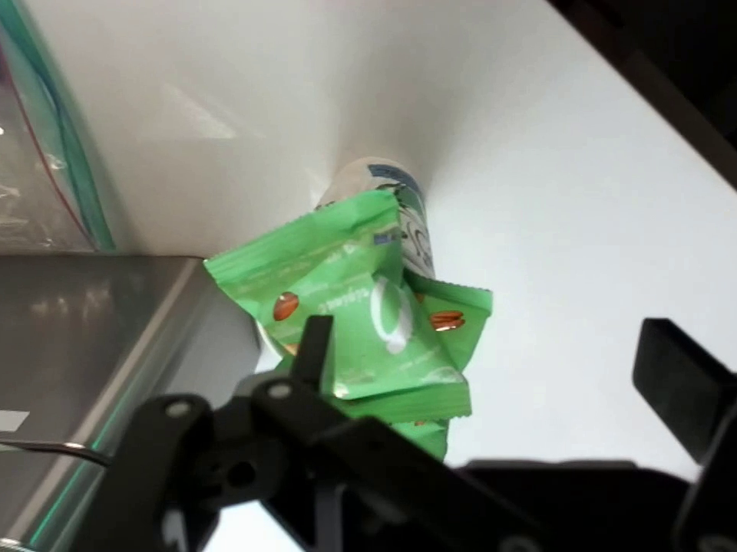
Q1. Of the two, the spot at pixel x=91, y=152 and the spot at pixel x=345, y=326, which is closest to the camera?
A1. The spot at pixel x=345, y=326.

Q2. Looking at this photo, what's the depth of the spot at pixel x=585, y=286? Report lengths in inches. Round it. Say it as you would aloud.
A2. Fifteen inches.

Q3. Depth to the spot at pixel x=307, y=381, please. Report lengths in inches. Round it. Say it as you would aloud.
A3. Five inches.

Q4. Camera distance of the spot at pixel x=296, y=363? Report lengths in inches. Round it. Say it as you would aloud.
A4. Five inches.

